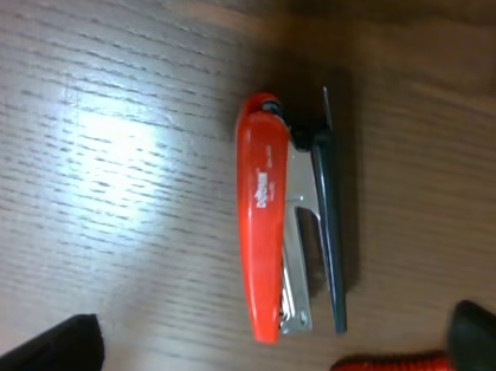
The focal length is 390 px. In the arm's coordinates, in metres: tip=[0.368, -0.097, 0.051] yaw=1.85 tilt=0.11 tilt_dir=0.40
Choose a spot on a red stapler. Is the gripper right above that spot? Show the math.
Red stapler: pixel (284, 155)
Where the gripper would land: (262, 243)
Offset right in the picture ≈ 0.006 m
Offset up in the picture ≈ 0.033 m
Picture right, in the arm's axes = (cos(yaw), sin(yaw)) = (cos(1.85), sin(1.85)) = (-0.276, 0.961)
Picture up, in the arm's axes = (-sin(yaw), cos(yaw)) = (-0.961, -0.276)
Move = offset right × picture right + offset up × picture up = 0.006 × (-0.276, 0.961) + 0.033 × (-0.961, -0.276) = (-0.033, -0.003) m
Target = tip + move = (0.368, -0.097) + (-0.033, -0.003) = (0.335, -0.100) m
Length of the move = √((-0.033)² + (-0.003)²) = 0.033 m
Lined up (within 0.02 m)? 0.033 ≥ 0.02, so no
